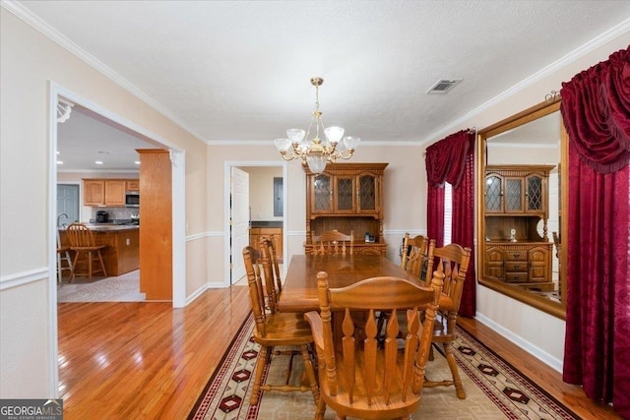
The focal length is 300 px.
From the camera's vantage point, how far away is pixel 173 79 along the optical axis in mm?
2545

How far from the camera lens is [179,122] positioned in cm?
370

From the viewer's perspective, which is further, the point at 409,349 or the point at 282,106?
the point at 282,106

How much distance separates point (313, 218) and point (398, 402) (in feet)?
11.1

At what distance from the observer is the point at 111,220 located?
26.6 ft

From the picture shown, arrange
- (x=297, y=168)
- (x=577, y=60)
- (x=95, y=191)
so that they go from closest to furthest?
1. (x=577, y=60)
2. (x=297, y=168)
3. (x=95, y=191)

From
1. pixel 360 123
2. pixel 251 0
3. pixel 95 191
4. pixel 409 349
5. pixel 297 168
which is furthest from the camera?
pixel 95 191

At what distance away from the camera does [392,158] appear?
4.91 metres

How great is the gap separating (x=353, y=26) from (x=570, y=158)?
1.79 m

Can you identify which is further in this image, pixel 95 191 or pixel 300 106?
pixel 95 191

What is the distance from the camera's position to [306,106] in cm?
322

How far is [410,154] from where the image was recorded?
491 cm

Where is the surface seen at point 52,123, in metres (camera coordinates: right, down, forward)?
(-1.65, -0.54, 1.86)

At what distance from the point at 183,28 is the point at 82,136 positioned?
12.3 ft

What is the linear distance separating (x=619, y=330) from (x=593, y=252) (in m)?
0.47

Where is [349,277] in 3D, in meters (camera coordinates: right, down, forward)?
(0.25, 0.49, 2.14)

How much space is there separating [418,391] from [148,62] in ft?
9.08

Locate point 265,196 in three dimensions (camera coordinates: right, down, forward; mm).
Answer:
(-1244, -345, 7430)

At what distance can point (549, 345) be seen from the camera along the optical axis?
238cm

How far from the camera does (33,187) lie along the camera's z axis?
1750 millimetres

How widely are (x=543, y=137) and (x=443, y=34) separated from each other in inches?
55.0

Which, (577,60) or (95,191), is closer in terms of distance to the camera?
(577,60)

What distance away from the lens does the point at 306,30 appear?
1865mm
